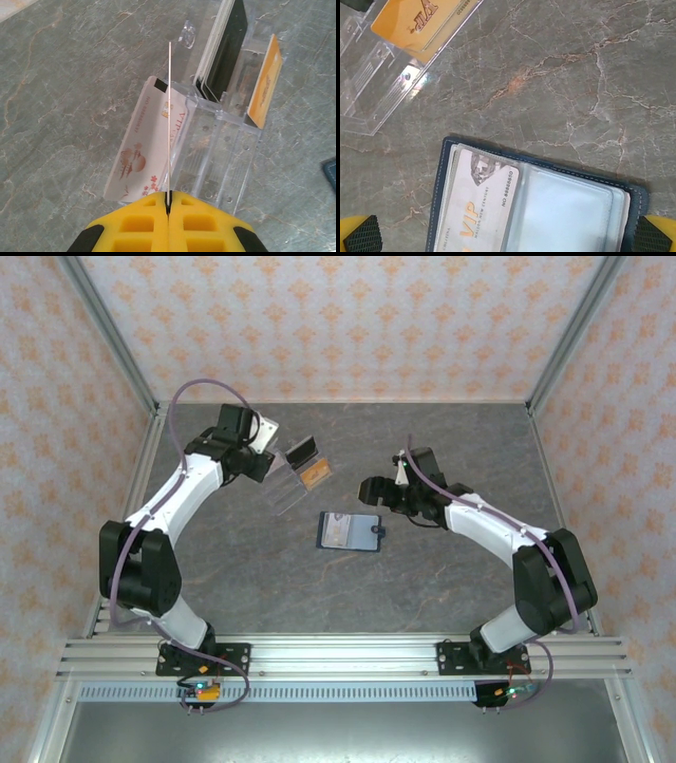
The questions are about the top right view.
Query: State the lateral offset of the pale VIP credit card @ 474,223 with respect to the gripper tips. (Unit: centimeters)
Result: left by 2.2 cm
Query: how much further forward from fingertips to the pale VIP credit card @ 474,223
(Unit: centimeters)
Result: 9.7 cm
